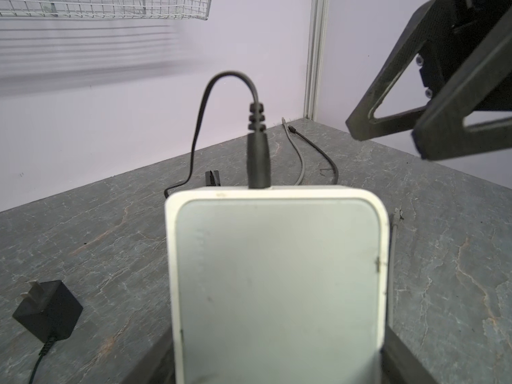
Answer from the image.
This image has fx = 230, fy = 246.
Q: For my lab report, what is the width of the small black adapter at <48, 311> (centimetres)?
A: 5.5
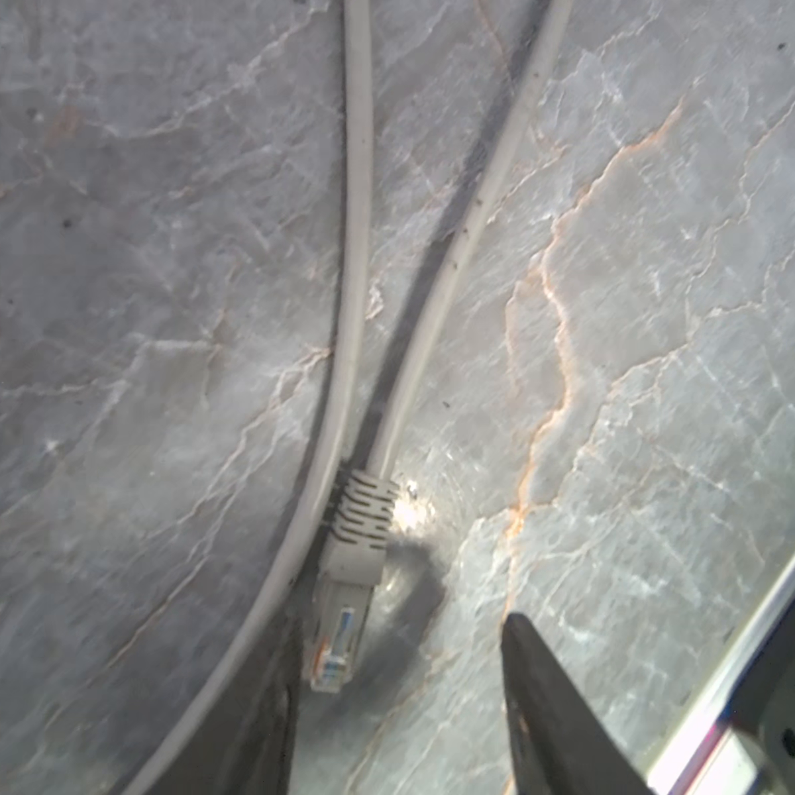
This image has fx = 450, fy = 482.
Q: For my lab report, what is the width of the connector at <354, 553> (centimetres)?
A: 1.3
